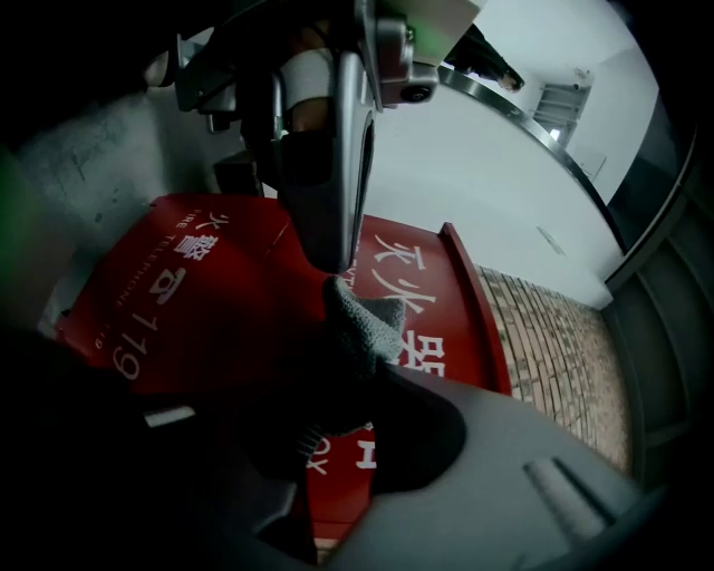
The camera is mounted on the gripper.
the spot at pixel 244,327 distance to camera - 4.5 inches
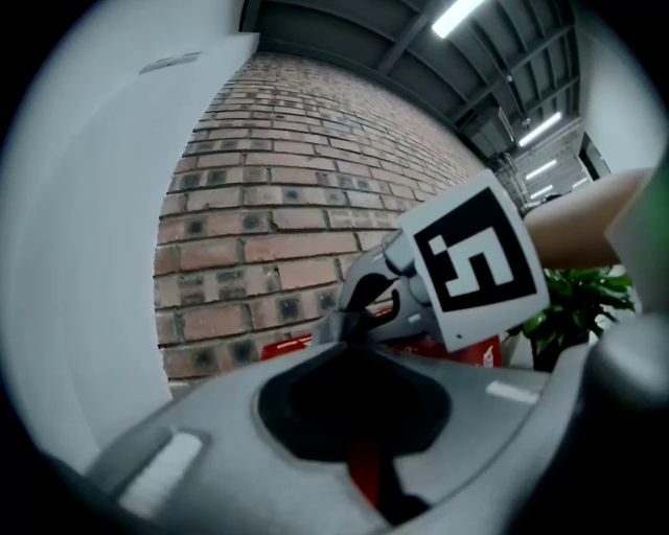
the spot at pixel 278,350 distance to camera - 7.7 inches
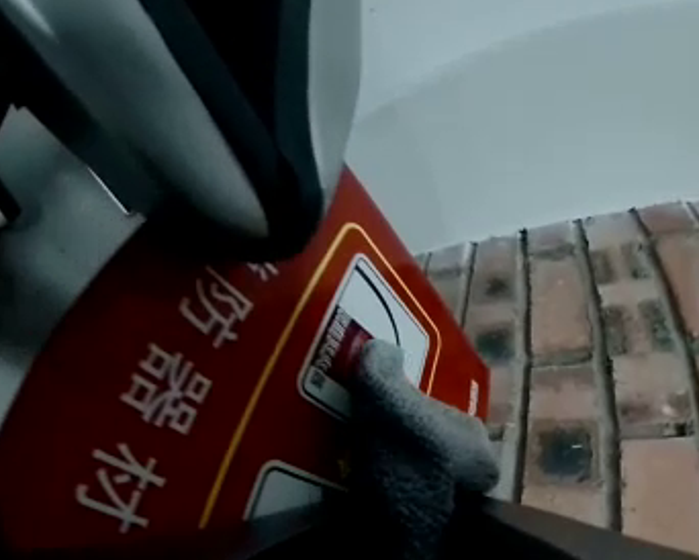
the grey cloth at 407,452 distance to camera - 3.2 inches
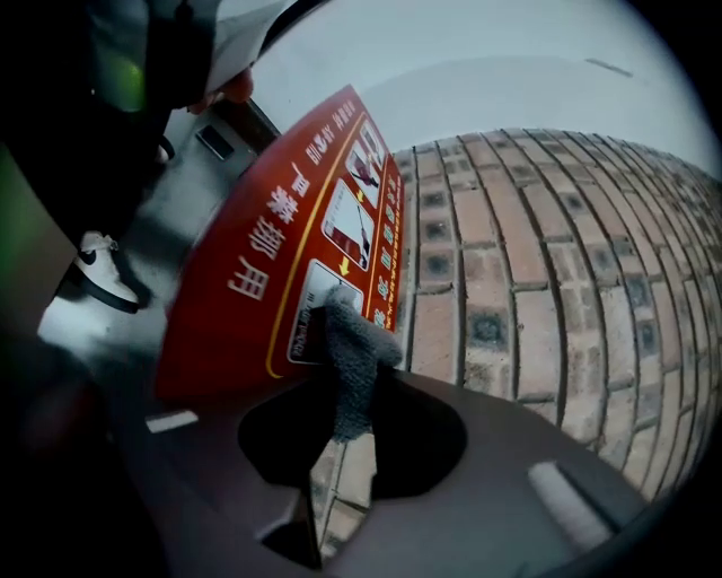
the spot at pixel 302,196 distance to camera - 3.7 inches
